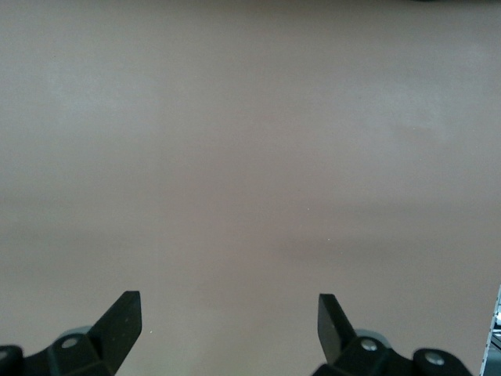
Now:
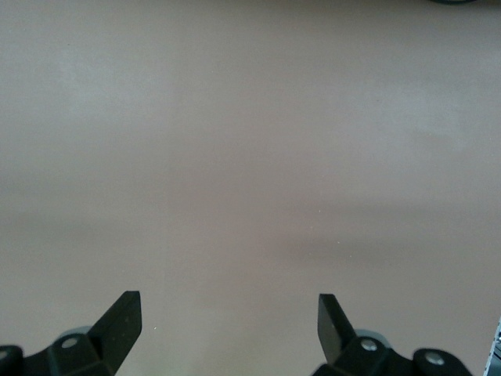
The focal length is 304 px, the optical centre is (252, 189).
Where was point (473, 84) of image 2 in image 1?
[453, 78]
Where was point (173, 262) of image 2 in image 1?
[166, 264]
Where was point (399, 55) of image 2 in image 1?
[379, 52]
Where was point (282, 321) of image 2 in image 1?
[277, 319]
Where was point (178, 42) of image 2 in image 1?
[161, 49]
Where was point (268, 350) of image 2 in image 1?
[264, 348]
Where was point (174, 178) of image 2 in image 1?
[163, 183]
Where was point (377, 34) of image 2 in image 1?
[356, 32]
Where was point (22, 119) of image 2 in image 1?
[12, 130]
